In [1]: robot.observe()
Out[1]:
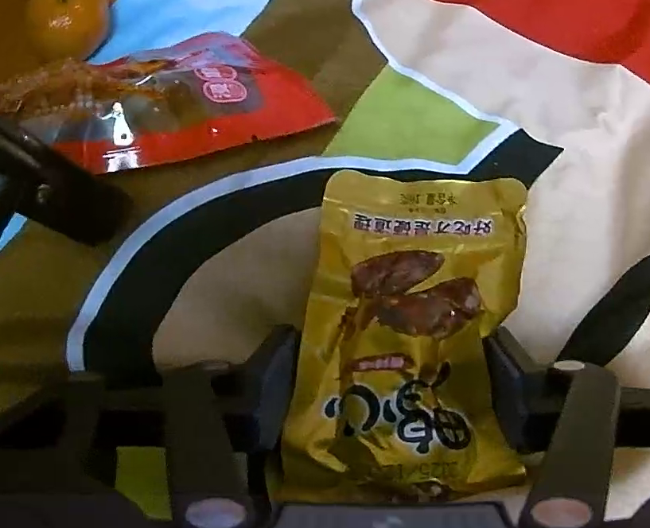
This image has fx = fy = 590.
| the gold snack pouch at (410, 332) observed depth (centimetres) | 13.4 |
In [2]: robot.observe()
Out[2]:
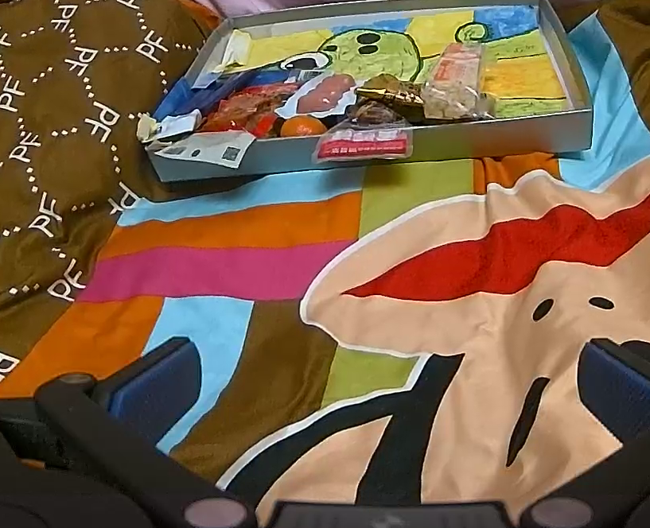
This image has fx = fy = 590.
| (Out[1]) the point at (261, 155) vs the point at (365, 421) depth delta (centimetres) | 5.3 |
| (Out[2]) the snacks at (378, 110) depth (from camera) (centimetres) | 41.3 |
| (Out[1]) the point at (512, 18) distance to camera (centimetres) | 21.3 |
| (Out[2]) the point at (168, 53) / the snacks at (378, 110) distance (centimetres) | 22.8 |
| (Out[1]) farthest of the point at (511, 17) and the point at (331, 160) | point at (511, 17) |
